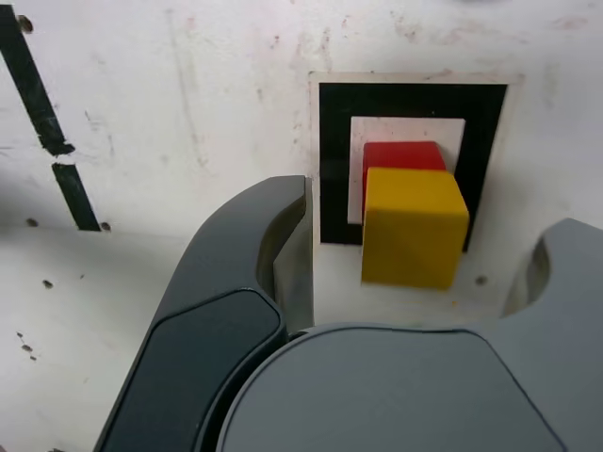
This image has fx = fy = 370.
(1) What distance is the spot at pixel (x=212, y=36) from the camera at?
Options: 840 millimeters | 404 millimeters | 194 millimeters
Solution: 194 millimeters
(2) What distance is the spot at pixel (x=91, y=284) from the camera at?
Options: 585 millimeters | 316 millimeters | 170 millimeters
Solution: 316 millimeters
(3) What distance is the spot at pixel (x=594, y=217) from the camera at?
Options: 134 millimeters | 83 millimeters | 216 millimeters | 349 millimeters
Solution: 216 millimeters
